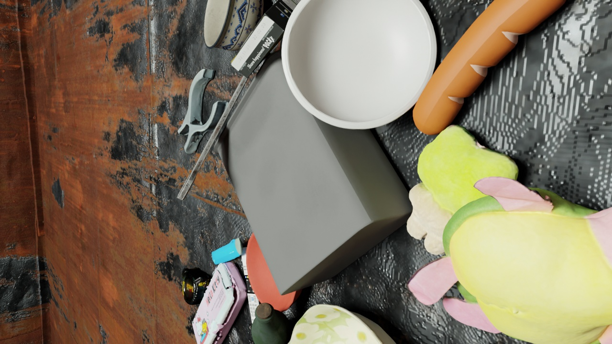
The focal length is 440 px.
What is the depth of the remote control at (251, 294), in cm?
71.1
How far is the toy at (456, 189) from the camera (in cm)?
40.0
